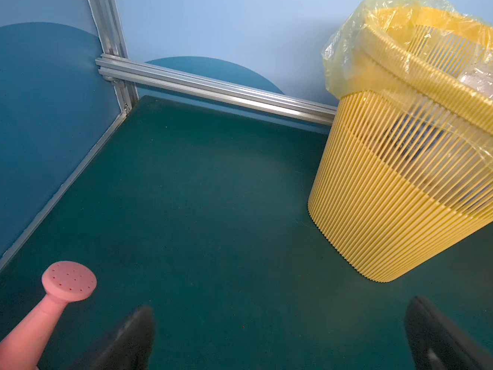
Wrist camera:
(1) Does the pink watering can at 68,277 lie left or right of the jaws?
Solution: left
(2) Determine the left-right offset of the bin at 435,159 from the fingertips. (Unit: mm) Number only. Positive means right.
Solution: 154
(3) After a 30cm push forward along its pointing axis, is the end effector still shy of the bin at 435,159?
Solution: Nope
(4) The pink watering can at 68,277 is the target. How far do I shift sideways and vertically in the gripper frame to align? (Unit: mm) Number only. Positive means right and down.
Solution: [-184, 95]
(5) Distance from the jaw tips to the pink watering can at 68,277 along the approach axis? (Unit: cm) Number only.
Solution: 10.2
